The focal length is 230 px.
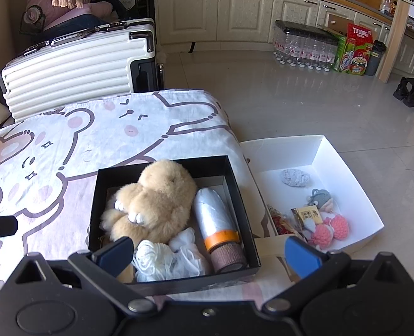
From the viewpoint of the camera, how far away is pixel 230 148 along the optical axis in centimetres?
47.3

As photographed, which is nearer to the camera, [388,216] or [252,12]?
[388,216]

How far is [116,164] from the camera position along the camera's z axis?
430 millimetres

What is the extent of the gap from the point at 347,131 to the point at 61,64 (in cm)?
103.2

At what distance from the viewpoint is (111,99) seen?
1.900ft

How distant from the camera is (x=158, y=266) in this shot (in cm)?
25.1

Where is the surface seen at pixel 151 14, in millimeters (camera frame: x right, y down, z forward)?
(-324, -905, 1127)

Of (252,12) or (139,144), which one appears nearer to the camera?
(139,144)

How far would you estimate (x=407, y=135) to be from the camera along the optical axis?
86.6cm

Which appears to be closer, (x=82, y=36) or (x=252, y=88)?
(x=82, y=36)

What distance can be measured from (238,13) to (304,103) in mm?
749

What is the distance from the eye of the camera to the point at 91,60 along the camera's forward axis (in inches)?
20.14

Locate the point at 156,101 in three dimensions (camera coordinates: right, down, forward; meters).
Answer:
(-0.129, -0.171, 0.579)

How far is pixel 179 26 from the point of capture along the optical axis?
1220 millimetres

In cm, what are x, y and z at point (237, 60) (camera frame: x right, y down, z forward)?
(17.9, -63.1, 126.9)

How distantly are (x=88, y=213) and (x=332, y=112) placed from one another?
3.342 feet

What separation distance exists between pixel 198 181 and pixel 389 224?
0.595 meters

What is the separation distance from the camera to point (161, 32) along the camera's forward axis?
1.231 metres

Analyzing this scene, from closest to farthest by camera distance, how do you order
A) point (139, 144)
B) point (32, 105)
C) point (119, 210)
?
point (119, 210) → point (139, 144) → point (32, 105)

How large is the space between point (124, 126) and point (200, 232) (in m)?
0.325

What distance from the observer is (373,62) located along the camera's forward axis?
128.1cm

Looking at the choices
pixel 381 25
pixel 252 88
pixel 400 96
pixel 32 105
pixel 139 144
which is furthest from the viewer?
pixel 381 25

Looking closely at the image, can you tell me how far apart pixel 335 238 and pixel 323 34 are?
4.018ft
